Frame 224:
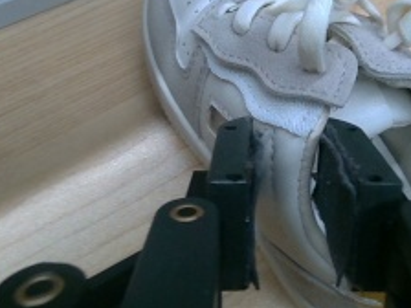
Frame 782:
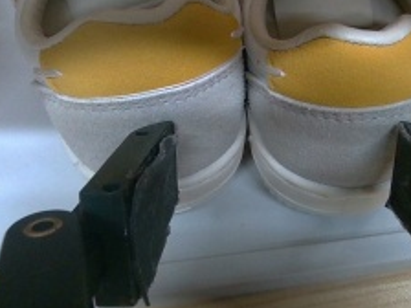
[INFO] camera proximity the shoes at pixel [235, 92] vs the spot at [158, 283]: The shoes at pixel [235, 92].
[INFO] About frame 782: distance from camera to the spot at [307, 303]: 13.1cm.
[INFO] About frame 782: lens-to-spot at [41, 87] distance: 9.1cm.
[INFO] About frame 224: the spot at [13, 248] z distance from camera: 14.8cm.
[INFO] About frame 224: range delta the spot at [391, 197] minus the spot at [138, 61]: -10.3cm.
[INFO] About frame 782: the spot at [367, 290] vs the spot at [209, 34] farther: The spot at [367, 290].
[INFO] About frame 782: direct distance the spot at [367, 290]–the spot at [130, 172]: 9.9cm.
